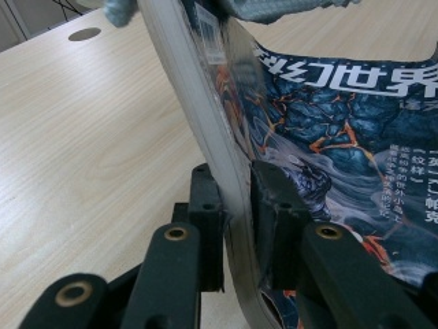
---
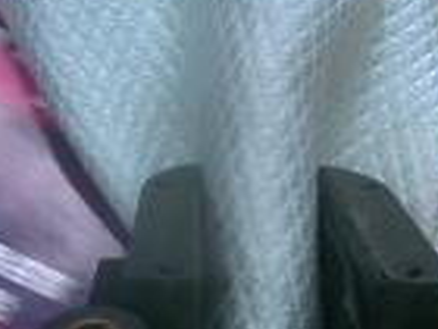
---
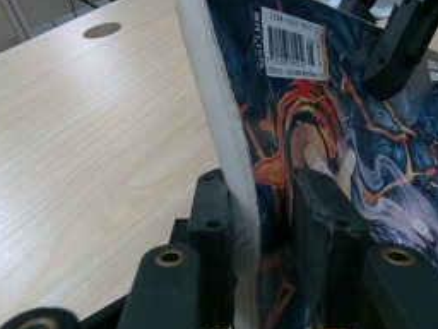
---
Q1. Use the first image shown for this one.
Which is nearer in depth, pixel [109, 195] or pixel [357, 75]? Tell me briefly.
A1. Pixel [109, 195] is nearer.

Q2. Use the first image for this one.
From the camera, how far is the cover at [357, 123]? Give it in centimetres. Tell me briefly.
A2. 21.3 centimeters.

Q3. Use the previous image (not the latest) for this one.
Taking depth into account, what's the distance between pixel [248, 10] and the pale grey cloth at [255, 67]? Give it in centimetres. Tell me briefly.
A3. Best guess: 0.8 centimeters.

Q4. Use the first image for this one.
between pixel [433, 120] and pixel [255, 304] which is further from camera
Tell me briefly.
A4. The more distant is pixel [433, 120].

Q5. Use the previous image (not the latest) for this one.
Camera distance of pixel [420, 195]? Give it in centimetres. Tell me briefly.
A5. Roughly 10.6 centimeters.

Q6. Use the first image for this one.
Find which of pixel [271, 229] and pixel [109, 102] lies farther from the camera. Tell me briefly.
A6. Pixel [109, 102] is farther.

